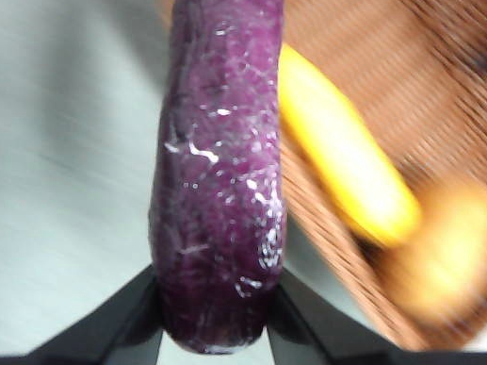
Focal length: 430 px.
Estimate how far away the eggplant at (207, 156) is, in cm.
9.8
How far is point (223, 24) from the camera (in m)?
0.099
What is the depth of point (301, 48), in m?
0.295
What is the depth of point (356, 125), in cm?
26.8
